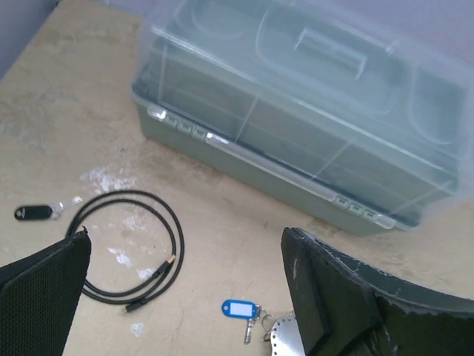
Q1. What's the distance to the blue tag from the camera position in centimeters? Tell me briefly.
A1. I'd say 43.3 cm.

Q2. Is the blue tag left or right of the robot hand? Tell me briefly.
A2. Right for the blue tag.

